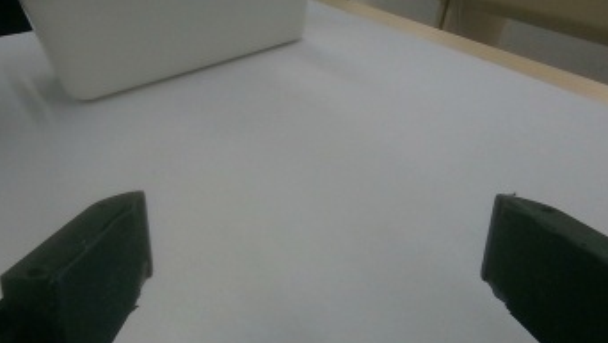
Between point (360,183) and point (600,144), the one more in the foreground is point (360,183).
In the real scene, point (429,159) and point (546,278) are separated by 21.9 centimeters, point to point.
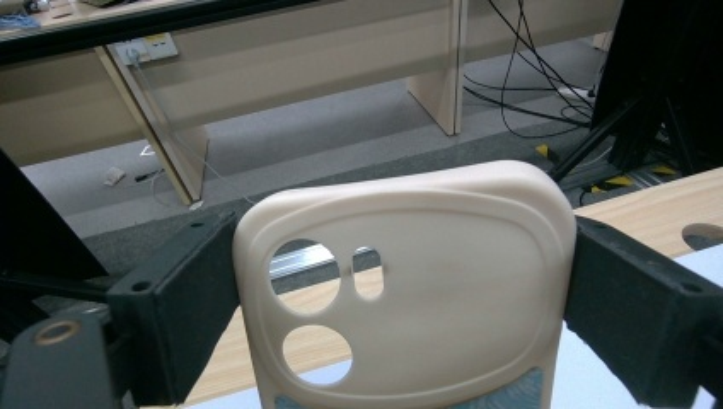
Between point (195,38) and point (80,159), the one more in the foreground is point (195,38).
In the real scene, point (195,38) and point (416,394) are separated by 139.8 centimeters, point to point.
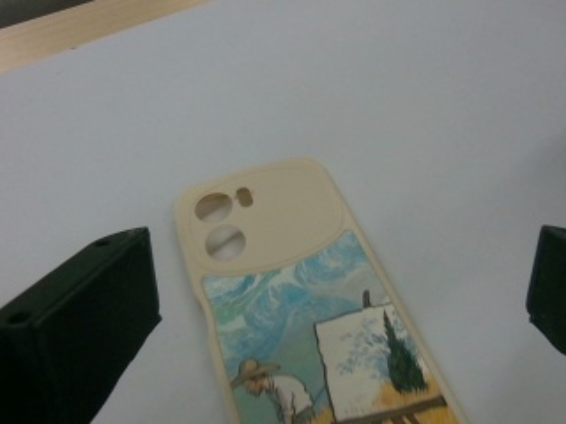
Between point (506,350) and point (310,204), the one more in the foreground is point (506,350).
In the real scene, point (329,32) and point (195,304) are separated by 23.6 centimeters, point to point.
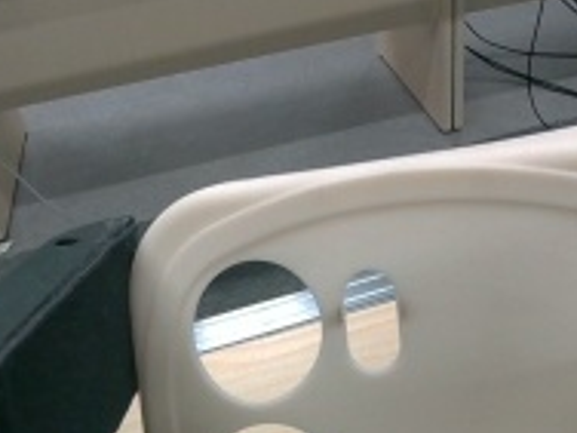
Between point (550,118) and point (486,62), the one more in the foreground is point (550,118).
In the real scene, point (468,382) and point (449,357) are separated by 0.5 centimeters, point to point.
